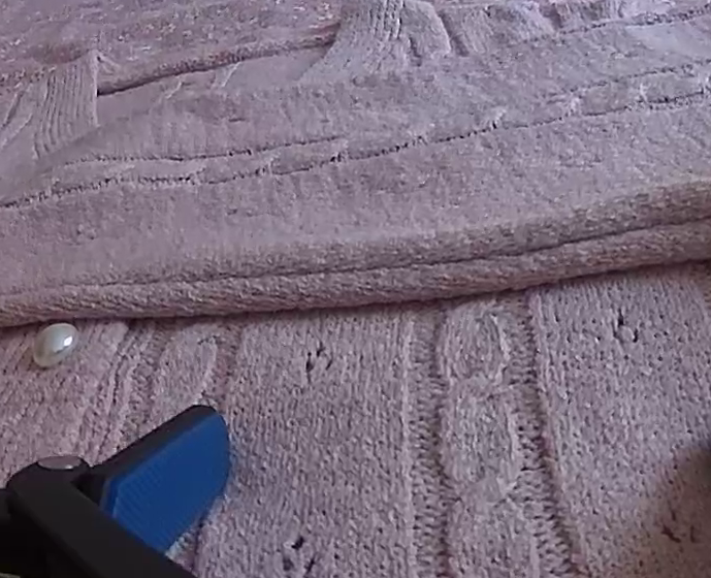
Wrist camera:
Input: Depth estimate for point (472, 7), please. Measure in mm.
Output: 336 mm
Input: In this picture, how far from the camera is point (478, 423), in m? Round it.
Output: 0.15 m
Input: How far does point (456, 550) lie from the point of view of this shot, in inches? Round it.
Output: 5 in
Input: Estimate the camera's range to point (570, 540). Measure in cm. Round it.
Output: 12 cm
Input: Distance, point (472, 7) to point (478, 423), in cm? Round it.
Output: 24 cm
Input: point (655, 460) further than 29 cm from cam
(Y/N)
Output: N
